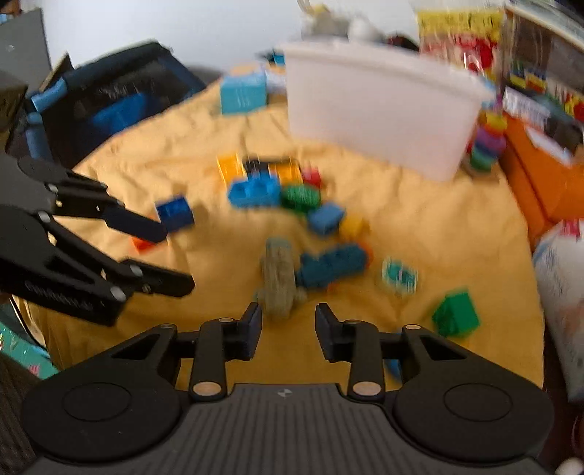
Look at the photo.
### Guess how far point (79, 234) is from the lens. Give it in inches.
8.9

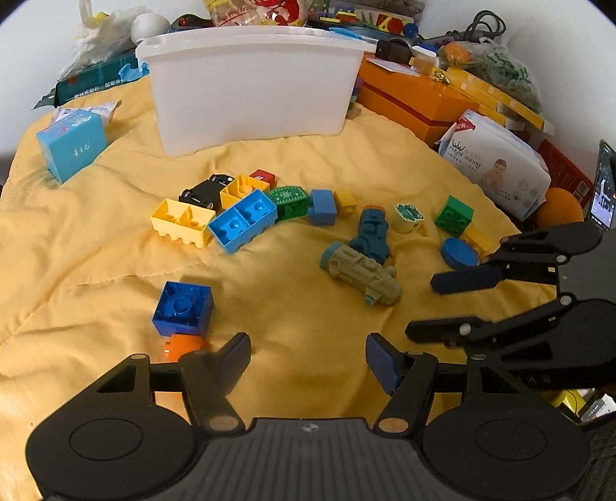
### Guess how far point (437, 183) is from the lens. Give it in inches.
11.9

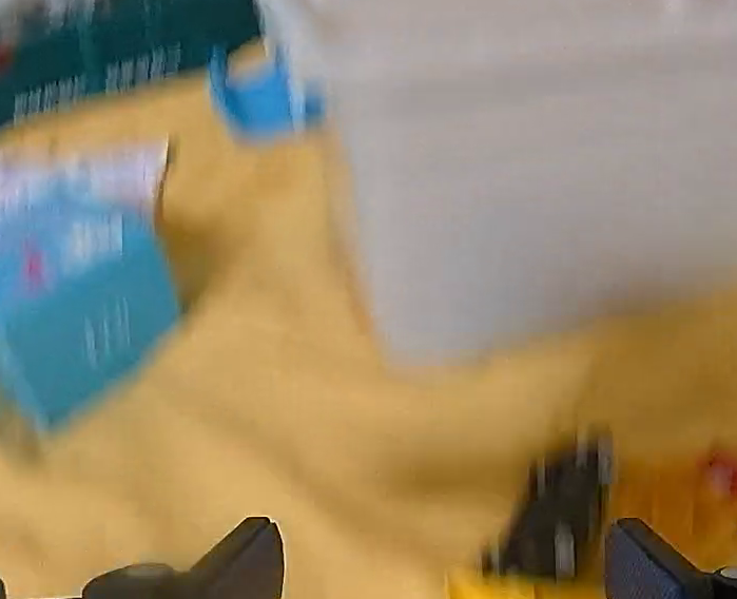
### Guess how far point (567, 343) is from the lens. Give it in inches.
11.8

